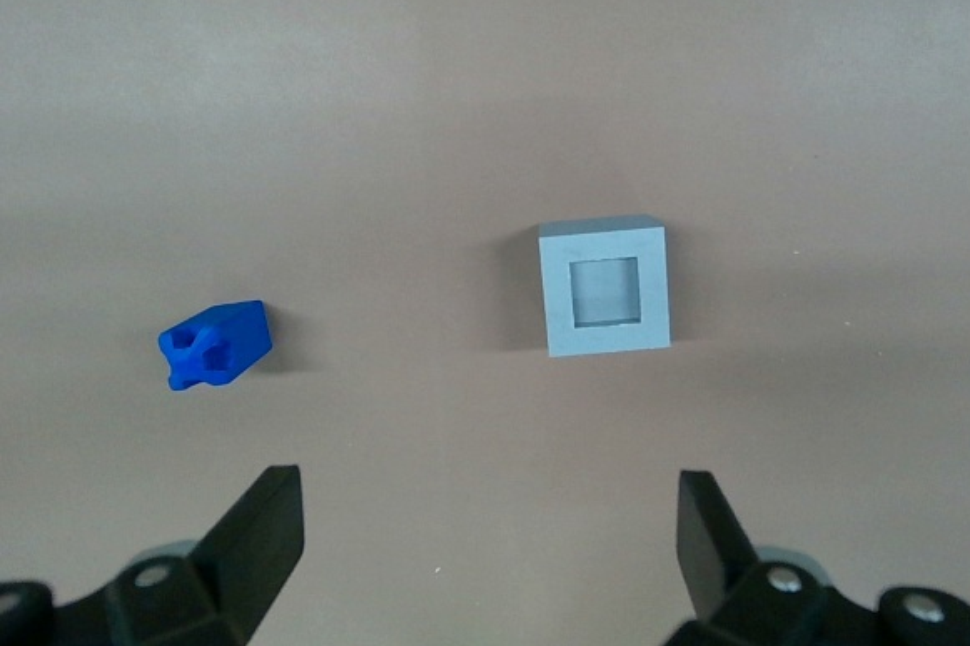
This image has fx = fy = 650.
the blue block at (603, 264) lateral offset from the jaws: Right: 5.3cm
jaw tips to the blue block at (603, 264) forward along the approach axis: 32.1cm
